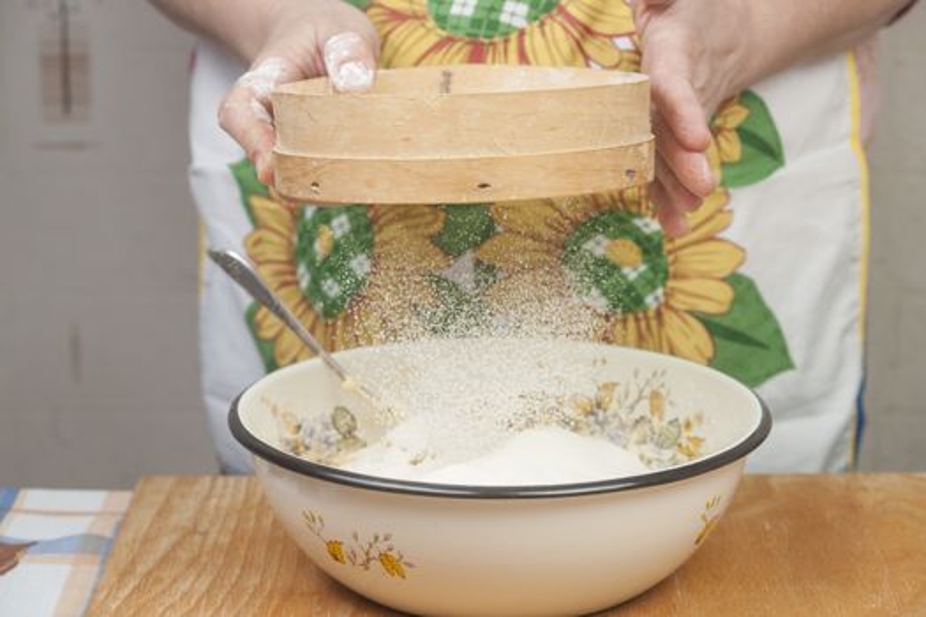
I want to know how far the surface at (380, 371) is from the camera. It's about 118.6 cm away.
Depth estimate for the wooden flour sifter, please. Approximately 94.2 cm.
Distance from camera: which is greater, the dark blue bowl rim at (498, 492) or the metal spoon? The metal spoon is more distant.
